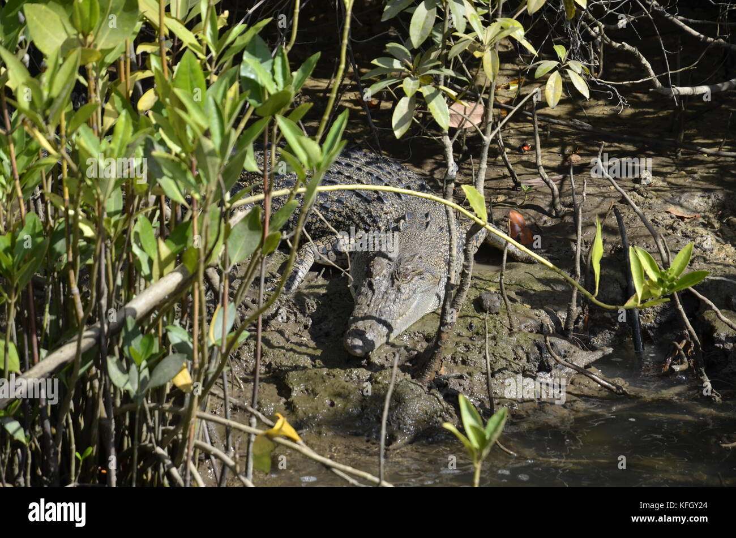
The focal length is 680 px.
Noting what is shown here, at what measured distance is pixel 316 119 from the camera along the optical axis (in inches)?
269

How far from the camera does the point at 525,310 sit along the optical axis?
4.52m

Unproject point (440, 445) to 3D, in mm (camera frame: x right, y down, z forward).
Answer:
(366, 889, 3414)

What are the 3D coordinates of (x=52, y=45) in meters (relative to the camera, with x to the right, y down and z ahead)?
(-0.67, -0.47, 1.43)

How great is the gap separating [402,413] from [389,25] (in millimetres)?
5157

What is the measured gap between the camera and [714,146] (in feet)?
20.5

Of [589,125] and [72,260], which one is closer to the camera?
[72,260]

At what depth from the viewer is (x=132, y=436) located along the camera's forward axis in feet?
6.32

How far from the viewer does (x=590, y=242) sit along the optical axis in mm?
5184

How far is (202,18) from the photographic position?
2.08 meters

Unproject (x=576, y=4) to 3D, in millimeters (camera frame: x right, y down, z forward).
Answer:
(1486, -1883, 4828)

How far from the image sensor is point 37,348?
1.82 metres

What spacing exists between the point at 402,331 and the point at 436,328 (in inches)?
9.5

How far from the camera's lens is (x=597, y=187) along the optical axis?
586cm

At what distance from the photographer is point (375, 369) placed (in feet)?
12.9

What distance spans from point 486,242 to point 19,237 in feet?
14.8

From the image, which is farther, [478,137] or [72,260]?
[478,137]

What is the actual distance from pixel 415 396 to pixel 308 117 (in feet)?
13.2

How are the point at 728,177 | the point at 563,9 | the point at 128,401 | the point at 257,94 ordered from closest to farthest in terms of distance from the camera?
the point at 257,94 → the point at 128,401 → the point at 563,9 → the point at 728,177

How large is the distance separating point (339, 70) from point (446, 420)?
7.82 feet

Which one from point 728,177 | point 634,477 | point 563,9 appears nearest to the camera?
point 634,477

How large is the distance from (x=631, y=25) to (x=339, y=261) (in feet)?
10.4
